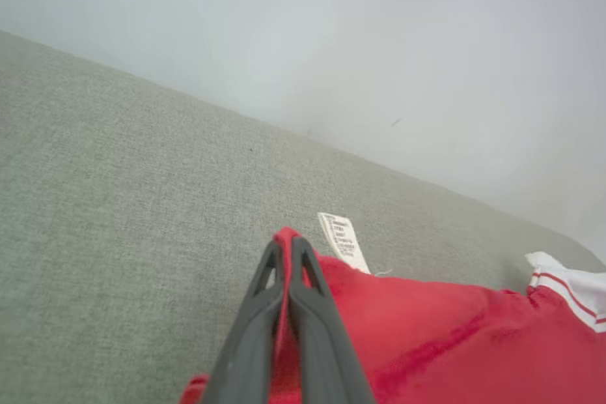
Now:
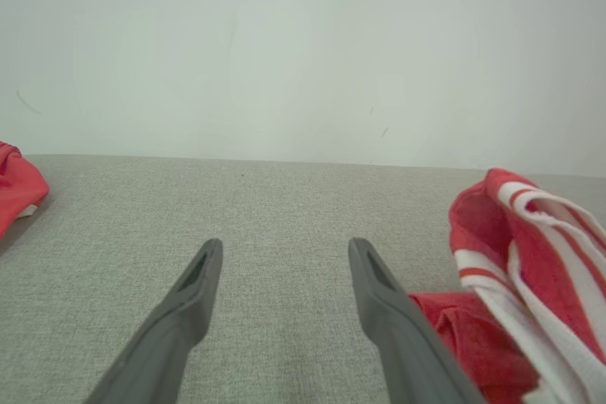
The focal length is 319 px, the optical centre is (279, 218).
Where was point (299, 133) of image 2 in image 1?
[307, 96]
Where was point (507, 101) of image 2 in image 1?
[515, 134]
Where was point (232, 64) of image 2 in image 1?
out of view
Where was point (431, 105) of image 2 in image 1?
[450, 114]
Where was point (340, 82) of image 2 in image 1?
[374, 53]
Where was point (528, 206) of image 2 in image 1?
moved
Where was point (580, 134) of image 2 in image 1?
[554, 185]
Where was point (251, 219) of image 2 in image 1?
[268, 235]
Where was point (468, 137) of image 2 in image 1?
[466, 156]
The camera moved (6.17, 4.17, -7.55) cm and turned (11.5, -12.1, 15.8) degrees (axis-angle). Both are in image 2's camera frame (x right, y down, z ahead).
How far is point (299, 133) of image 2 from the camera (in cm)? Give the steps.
Match in image 1: (307, 96)
Lens distortion: small
With the camera's turn undone = (307, 96) rotated by (-11.5, 12.1, -15.8) degrees = (347, 150)
Parallax in x = 347 − 299 = 48 px
Pixels from centre = 347 − 279 = 68 px
Depth = (focal length × move right − pixels from centre × move ahead) ÷ parallax = (319 × 6.17 − 68 × (-7.55)) ÷ 48 = (1968.23 − (-513.4)) ÷ 48 = 2481.63 ÷ 48 = 51.7 cm
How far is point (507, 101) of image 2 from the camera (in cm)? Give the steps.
Match in image 1: (515, 134)
Lens distortion: too large to triangulate
Depth by eye ≈ 52.1 cm
